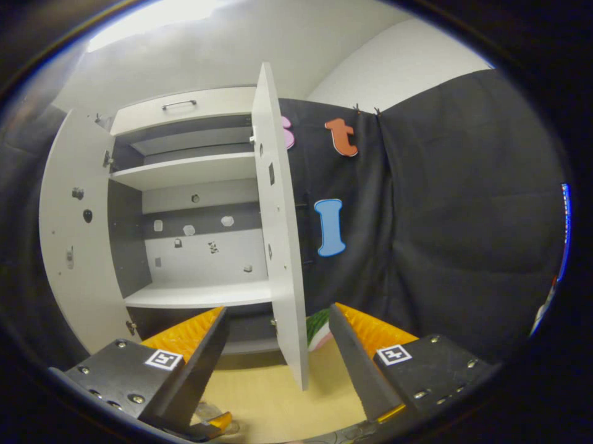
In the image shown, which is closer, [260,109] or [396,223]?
[260,109]

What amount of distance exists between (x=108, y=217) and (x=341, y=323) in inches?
24.85

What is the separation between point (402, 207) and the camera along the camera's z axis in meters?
1.050

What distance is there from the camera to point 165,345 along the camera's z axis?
2.80 inches

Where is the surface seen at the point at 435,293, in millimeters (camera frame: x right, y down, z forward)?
(769, 428, 816)

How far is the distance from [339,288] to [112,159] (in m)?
1.190

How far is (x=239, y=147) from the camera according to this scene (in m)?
0.769

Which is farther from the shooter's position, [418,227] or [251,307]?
[418,227]

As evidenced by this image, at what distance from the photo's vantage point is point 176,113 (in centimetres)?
43.5

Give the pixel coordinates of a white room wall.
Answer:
(404,68)

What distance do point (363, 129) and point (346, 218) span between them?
26.26 inches

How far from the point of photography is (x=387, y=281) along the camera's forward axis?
3.644 ft

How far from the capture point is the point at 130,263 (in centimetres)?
48.3

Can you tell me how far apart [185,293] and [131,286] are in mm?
200

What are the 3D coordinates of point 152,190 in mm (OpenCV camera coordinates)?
(-582, -151, 640)

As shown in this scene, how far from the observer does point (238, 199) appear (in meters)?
0.750

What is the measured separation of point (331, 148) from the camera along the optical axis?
0.996m

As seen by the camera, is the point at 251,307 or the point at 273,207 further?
the point at 251,307
